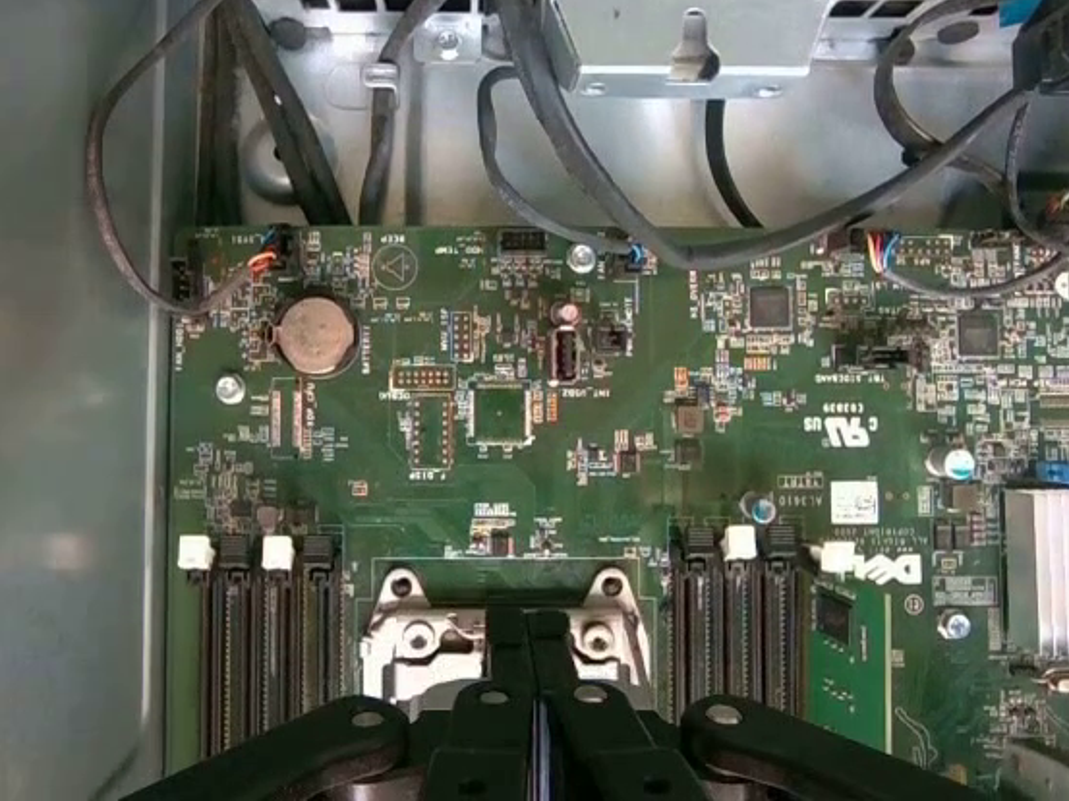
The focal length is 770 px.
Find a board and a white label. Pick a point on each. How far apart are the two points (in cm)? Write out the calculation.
Board: at (530, 422), depth ≈ 20.7 cm
White label: at (857, 500), depth ≈ 20.7 cm
Difference across the image ≈ 9.1 cm
Depth difference = 20.7 - 20.7 = 0.0 cm
Straight-line distance = √(difference across the image² + depth difference²) = √(9.1² + 0.0²) = 9.1 cm
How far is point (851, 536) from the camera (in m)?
0.206
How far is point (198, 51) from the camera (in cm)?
22.0
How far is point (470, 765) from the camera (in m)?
0.092
